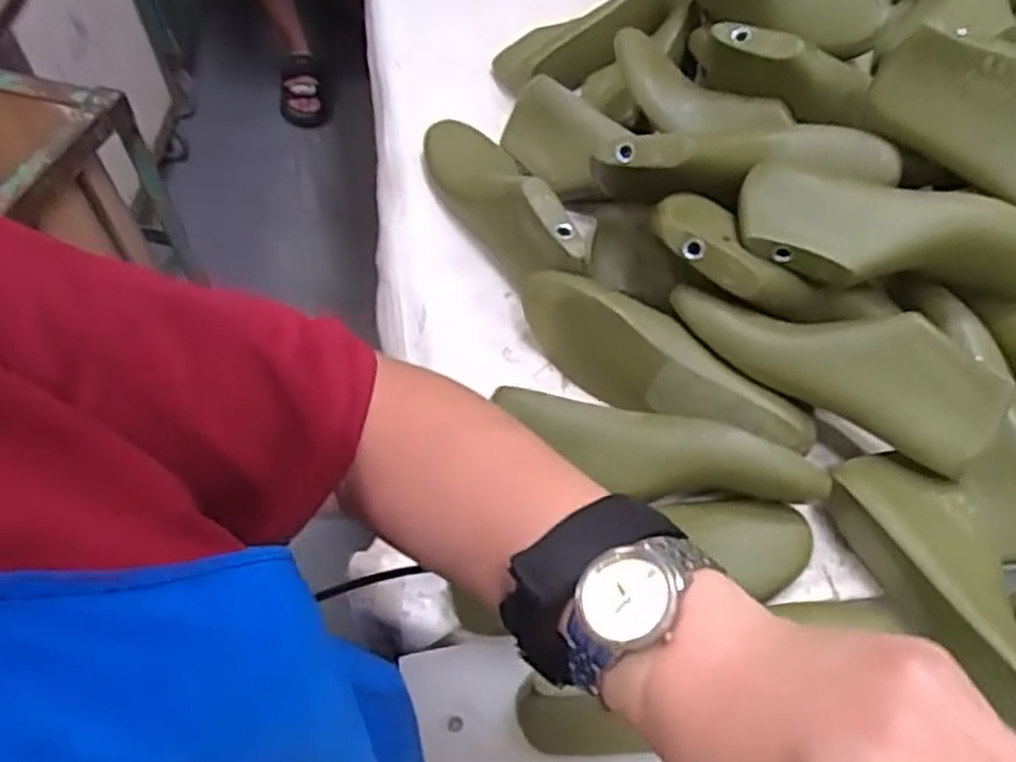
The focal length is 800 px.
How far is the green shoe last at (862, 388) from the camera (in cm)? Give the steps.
Edges: (678, 287), (989, 446)
Real span ~ 26.3 cm
Span in the image = sqrt((989 - 678)**2 + (446 - 287)**2) = 349 px
Depth = focal length * real span / span in the image = 800 * 26.3 / 349 = 60.3 cm
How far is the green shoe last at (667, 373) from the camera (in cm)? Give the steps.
Edges: (518, 295), (815, 444)
Real span ~ 26.4 cm
Span in the image = sqrt((815 - 518)**2 + (444 - 295)**2) = 332 px
Depth = focal length * real span / span in the image = 800 * 26.4 / 332 = 63.6 cm
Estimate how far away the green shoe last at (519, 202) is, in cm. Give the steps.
Edges: (423, 142), (588, 273)
Real span ~ 18.7 cm
Span in the image = sqrt((588 - 423)**2 + (273 - 142)**2) = 211 px
Depth = focal length * real span / span in the image = 800 * 18.7 / 211 = 70.9 cm
